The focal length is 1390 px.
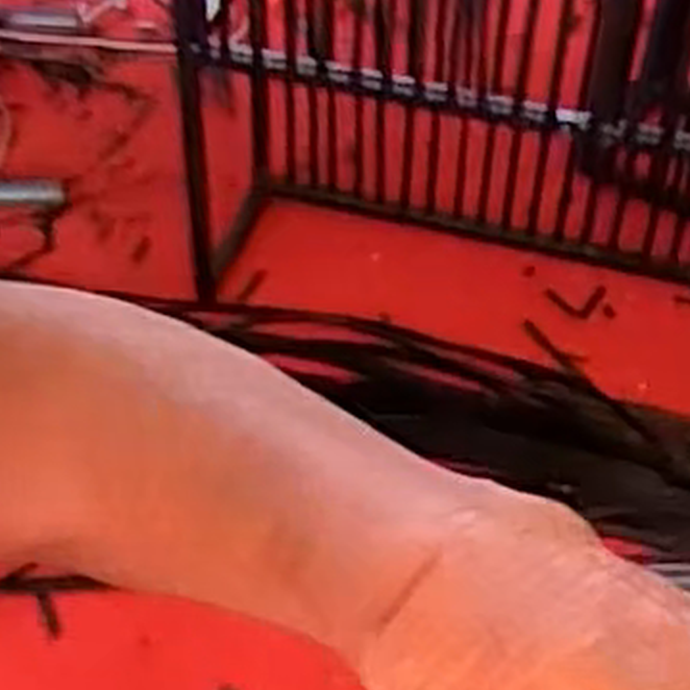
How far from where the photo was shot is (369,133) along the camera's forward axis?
4.610ft

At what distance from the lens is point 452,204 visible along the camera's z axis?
1423 mm

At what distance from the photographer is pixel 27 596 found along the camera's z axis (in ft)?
3.584

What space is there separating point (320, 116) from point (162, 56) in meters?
0.286

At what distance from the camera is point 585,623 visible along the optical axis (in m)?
0.204

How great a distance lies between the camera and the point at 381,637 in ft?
0.692

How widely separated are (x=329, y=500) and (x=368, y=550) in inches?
0.60

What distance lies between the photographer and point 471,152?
54.54 inches

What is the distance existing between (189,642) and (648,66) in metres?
0.915

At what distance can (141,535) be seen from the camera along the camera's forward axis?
0.932 ft

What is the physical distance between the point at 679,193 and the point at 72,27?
27.41 inches

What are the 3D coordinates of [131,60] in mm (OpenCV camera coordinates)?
(-237, -315, 1620)

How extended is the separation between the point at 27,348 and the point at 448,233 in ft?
3.675

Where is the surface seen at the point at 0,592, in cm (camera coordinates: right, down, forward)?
(-26.8, 19.4, 109.1)

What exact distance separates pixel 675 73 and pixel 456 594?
1.499m

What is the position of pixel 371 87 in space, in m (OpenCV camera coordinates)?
(0.022, -0.199, 1.117)

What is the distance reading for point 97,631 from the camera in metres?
1.080

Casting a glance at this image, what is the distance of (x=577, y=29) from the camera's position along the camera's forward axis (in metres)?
1.680
